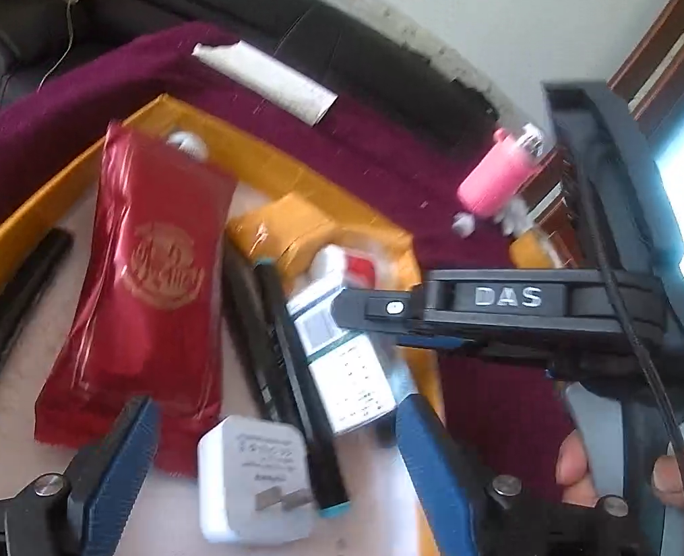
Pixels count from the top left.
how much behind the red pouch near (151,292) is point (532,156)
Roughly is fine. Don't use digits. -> Forty-six centimetres.
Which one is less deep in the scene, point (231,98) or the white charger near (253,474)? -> The white charger near (253,474).
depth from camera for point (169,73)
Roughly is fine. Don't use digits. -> Thirty-five centimetres.
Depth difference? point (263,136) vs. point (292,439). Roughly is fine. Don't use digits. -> Twenty-three centimetres.
